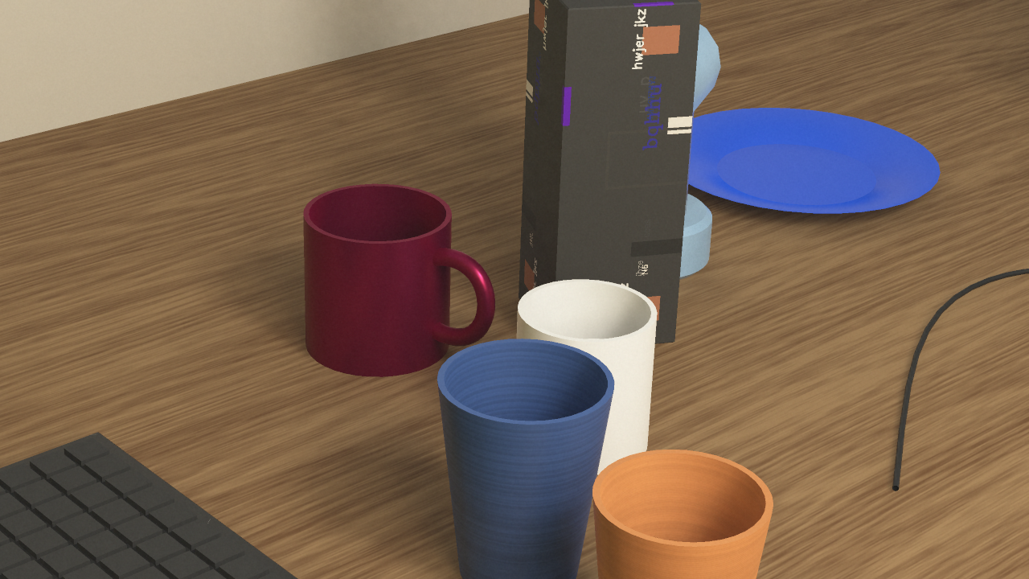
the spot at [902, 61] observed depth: 155.3 cm
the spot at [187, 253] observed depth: 117.7 cm
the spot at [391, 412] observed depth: 100.7 cm
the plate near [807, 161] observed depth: 133.8 cm
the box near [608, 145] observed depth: 102.3 cm
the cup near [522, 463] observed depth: 81.2 cm
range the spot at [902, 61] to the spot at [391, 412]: 71.5 cm
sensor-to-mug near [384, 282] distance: 101.7 cm
